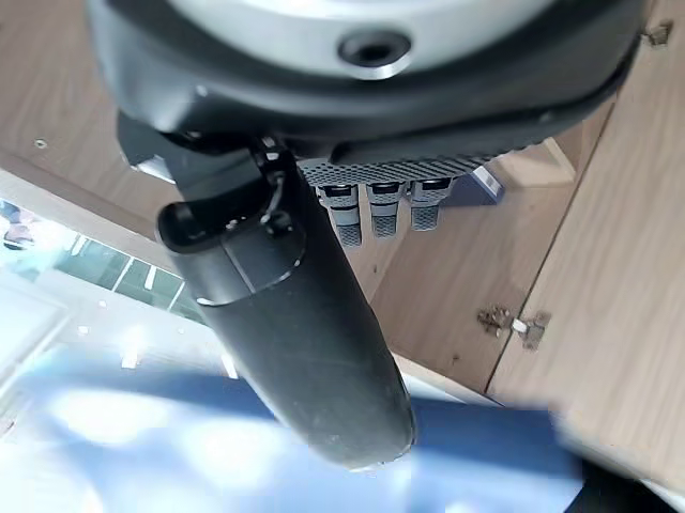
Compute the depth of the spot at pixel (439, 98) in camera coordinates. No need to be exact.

5 centimeters

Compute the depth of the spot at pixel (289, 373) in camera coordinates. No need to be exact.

7 centimeters

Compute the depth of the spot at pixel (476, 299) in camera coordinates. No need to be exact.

55 centimeters

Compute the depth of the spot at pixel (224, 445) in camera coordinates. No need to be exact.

15 centimeters

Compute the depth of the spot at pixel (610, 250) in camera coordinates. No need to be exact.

44 centimeters

